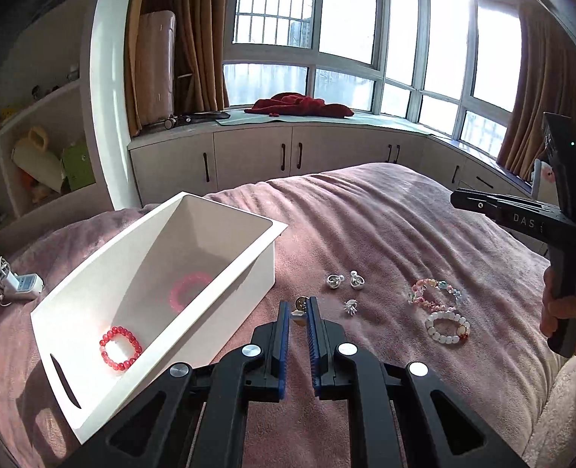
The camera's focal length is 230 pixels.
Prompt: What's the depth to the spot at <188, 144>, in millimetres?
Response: 822

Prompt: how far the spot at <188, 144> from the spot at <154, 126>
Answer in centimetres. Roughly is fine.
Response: 32

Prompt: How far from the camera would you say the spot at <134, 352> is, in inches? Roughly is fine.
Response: 8

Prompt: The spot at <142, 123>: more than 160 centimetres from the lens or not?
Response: No

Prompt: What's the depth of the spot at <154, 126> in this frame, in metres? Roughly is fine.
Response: 0.91

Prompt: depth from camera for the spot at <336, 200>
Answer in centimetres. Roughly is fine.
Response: 47

